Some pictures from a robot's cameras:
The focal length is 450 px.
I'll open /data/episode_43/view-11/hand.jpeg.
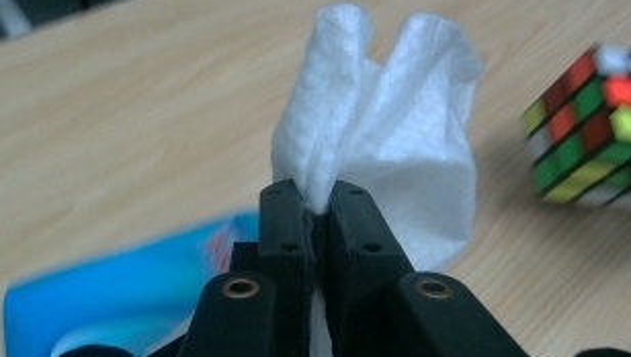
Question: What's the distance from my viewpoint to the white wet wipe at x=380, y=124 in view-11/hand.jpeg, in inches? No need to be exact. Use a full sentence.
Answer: The distance from the camera to the white wet wipe at x=380, y=124 in view-11/hand.jpeg is 5 inches.

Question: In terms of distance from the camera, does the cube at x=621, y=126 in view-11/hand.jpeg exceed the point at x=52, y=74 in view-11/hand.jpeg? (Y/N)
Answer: N

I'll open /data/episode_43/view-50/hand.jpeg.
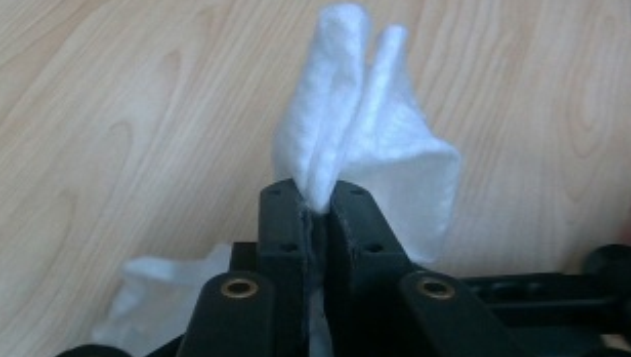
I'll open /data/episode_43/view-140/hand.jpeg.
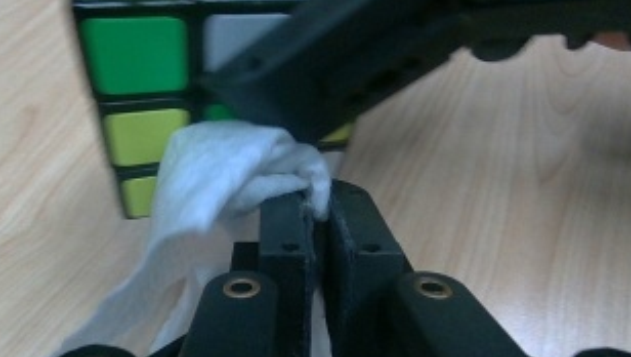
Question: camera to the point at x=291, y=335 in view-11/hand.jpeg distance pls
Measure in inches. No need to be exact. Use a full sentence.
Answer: Looking through the camera, the point at x=291, y=335 in view-11/hand.jpeg is about 3 inches away.

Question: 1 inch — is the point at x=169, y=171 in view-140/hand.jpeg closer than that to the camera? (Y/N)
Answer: N

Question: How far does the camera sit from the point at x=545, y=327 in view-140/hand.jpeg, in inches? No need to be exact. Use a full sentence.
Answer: Looking through the camera, the point at x=545, y=327 in view-140/hand.jpeg is about 6 inches away.

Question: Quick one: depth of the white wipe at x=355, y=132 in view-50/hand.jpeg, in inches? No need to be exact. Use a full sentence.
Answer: Looking through the camera, the white wipe at x=355, y=132 in view-50/hand.jpeg is about 5 inches away.

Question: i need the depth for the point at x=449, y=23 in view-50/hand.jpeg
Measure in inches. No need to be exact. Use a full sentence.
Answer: The picture puts the point at x=449, y=23 in view-50/hand.jpeg at a depth of 11 inches.

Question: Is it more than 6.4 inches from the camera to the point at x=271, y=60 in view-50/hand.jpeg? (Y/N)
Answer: Y

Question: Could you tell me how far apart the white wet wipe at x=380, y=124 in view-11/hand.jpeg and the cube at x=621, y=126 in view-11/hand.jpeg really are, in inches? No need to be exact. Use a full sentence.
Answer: The cube at x=621, y=126 in view-11/hand.jpeg lies at a distance from the white wet wipe at x=380, y=124 in view-11/hand.jpeg of about 6 inches.

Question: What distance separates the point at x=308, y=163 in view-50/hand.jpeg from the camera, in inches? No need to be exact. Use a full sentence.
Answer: The point at x=308, y=163 in view-50/hand.jpeg lies at roughly 4 inches from the camera.

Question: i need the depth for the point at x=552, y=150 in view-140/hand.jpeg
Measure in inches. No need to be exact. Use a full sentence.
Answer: The z-distance from the camera to the point at x=552, y=150 in view-140/hand.jpeg is 8 inches.

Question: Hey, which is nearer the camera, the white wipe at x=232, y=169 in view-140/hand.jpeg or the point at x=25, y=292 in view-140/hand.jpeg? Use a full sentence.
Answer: Between the white wipe at x=232, y=169 in view-140/hand.jpeg and the point at x=25, y=292 in view-140/hand.jpeg, the one more in the foreground is the white wipe at x=232, y=169 in view-140/hand.jpeg.

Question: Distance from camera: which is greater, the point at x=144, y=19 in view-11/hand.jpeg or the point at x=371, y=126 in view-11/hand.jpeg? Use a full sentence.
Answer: Between the point at x=144, y=19 in view-11/hand.jpeg and the point at x=371, y=126 in view-11/hand.jpeg, the one lying at greater depth is the point at x=144, y=19 in view-11/hand.jpeg.

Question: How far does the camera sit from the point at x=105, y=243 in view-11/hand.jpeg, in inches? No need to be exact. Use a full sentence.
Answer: From the look of it, the point at x=105, y=243 in view-11/hand.jpeg is 10 inches from the camera.

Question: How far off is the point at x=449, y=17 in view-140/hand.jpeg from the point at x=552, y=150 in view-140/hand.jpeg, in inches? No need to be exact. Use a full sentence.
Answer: The direct distance between the point at x=552, y=150 in view-140/hand.jpeg and the point at x=449, y=17 in view-140/hand.jpeg works out to 7 inches.

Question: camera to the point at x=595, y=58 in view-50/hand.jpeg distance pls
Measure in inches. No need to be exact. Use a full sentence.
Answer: Along the camera's viewing axis, the point at x=595, y=58 in view-50/hand.jpeg is 12 inches out.

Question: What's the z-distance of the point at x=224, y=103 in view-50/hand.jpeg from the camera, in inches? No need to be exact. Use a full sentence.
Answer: The z-distance from the camera to the point at x=224, y=103 in view-50/hand.jpeg is 9 inches.

